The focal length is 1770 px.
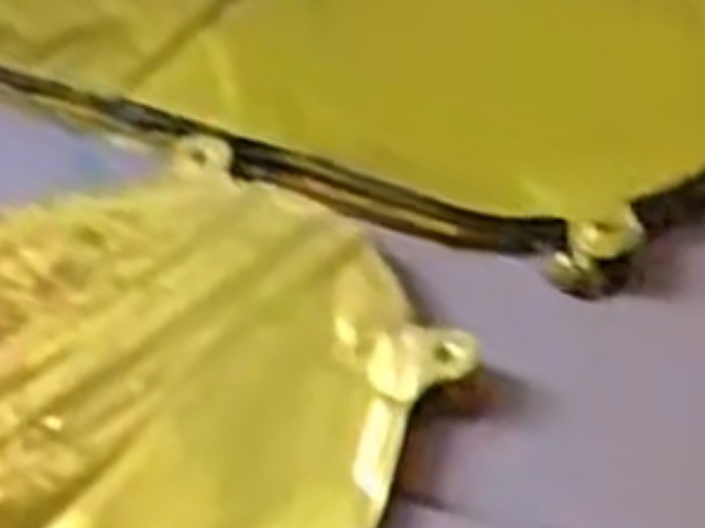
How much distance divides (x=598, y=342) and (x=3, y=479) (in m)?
0.144

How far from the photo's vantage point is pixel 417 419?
0.419 metres

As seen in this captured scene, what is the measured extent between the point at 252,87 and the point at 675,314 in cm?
15.3

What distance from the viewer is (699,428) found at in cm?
40.7

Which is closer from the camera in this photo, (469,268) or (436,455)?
(436,455)

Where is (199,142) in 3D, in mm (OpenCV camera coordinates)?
(-43, -35, 507)

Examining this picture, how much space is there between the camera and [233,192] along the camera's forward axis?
19.12 inches

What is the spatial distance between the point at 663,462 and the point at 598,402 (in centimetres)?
2.4

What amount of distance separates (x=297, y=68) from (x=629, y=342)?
5.76 inches

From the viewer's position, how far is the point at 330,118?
1.652 ft

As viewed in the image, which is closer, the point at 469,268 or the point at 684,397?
the point at 684,397

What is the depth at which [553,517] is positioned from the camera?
1.300 ft

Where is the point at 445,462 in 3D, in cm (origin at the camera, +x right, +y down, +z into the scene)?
(2.2, 4.6, 41.0)

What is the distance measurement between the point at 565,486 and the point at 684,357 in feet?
0.157

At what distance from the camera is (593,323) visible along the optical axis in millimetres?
437

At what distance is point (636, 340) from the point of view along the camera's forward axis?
0.430m

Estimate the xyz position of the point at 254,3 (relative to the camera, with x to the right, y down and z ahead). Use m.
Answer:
(-0.030, -0.081, 0.552)

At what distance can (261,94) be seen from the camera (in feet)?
1.695

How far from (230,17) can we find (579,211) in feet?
0.492

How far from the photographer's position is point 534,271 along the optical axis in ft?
1.494
